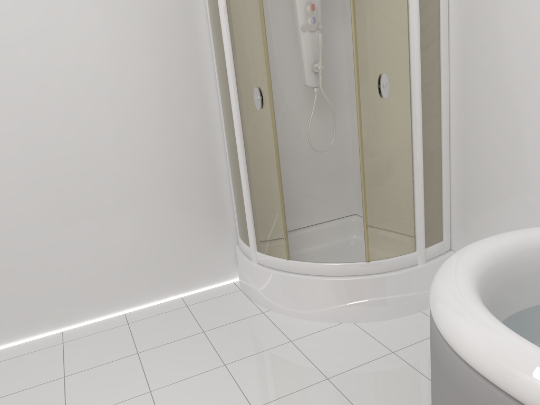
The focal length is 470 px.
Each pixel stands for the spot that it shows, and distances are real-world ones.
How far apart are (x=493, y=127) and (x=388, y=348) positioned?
108 centimetres

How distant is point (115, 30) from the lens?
2379 mm

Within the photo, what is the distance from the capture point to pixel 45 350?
238 cm

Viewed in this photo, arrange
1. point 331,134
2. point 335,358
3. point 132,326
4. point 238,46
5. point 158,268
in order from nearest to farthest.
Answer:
point 335,358
point 238,46
point 132,326
point 158,268
point 331,134

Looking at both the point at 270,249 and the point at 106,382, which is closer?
the point at 106,382

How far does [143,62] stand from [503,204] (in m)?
1.90

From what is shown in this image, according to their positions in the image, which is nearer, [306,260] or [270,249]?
[270,249]

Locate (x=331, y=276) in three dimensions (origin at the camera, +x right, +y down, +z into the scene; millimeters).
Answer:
(306, 363, 2306)

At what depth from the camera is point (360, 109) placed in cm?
206

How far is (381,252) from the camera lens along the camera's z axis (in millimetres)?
2245

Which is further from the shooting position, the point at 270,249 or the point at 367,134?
the point at 270,249

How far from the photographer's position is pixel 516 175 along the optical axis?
1.99 metres

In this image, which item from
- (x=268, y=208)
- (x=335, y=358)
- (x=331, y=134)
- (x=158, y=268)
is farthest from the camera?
(x=331, y=134)

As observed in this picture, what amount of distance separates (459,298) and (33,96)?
2.12 meters

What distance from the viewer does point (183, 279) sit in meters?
2.80

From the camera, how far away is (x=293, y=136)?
2888mm

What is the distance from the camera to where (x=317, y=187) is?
3030 millimetres

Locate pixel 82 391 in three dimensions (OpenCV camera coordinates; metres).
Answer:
(-0.81, 0.82, 2.02)

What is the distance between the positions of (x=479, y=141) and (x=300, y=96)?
3.66ft

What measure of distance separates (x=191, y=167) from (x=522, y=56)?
1716 mm

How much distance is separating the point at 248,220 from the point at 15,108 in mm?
1266

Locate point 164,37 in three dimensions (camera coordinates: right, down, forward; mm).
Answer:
(-559, -878, 2484)

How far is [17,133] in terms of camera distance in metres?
2.29
